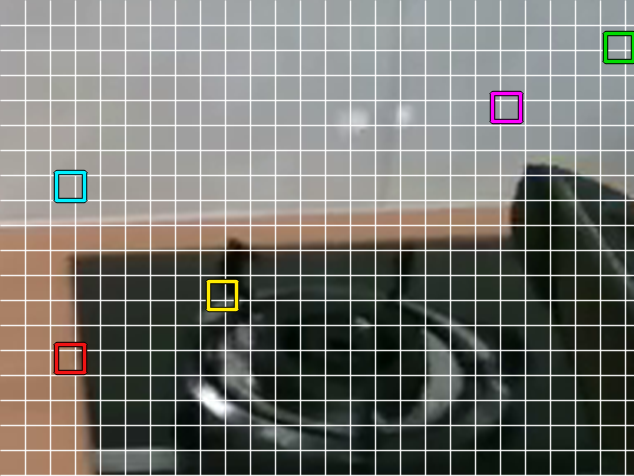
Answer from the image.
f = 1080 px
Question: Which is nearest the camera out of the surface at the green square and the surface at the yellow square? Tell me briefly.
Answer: Closer: the surface at the yellow square

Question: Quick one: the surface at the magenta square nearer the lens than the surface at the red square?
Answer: no

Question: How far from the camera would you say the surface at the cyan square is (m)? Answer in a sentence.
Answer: That's 0.907 m.

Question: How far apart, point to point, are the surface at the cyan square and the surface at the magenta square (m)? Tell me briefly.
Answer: Estimated: 0.372 m.

